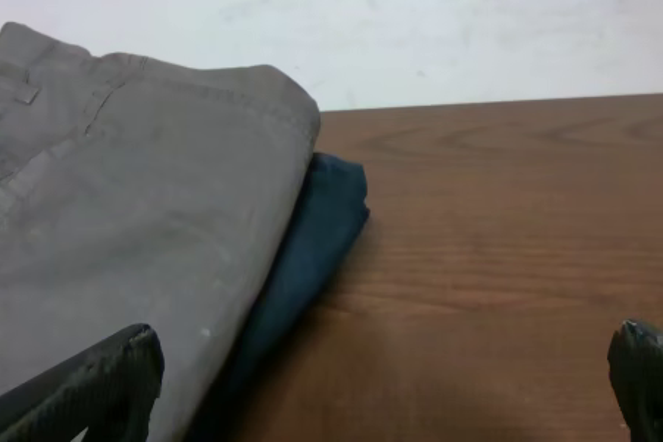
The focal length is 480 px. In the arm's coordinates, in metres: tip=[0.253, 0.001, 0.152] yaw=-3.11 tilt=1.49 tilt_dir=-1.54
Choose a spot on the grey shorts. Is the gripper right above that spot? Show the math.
Grey shorts: at (90, 237)
Where the gripper would land: below the picture
Error right in the picture ≈ -0.137 m
Error up in the picture ≈ 0.106 m
Picture right, in the arm's axes = (cos(yaw), sin(yaw)) = (cos(-3.11), sin(-3.11)) = (-1.000, -0.032)
Picture up, in the arm's axes = (-sin(yaw), cos(yaw)) = (0.032, -1.000)
Move = error right × picture right + error up × picture up = -0.137 × (-1.000, -0.032) + 0.106 × (0.032, -1.000) = (0.140, -0.102) m
Goal = tip + move = (0.253, 0.001) + (0.140, -0.102) = (0.393, -0.101) m
Distance to move = √(0.140² + (-0.102)²) = 0.173 m
Lined up (within 0.02 m)? 0.173 ≥ 0.02, so no
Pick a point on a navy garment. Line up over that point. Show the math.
Navy garment: at (310, 244)
Where the gripper would land: below the picture
Error right in the picture ≈ -0.046 m
Error up in the picture ≈ 0.151 m
Picture right, in the arm's axes = (cos(yaw), sin(yaw)) = (cos(-3.11), sin(-3.11)) = (-1.000, -0.032)
Picture up, in the arm's axes = (-sin(yaw), cos(yaw)) = (0.032, -1.000)
Move = error right × picture right + error up × picture up = -0.046 × (-1.000, -0.032) + 0.151 × (0.032, -1.000) = (0.051, -0.150) m
Goal = tip + move = (0.253, 0.001) + (0.051, -0.150) = (0.304, -0.149) m
Distance to move = √(0.051² + (-0.150)²) = 0.158 m
Lined up before moving (within 0.02 m)? 0.158 ≥ 0.02, so no
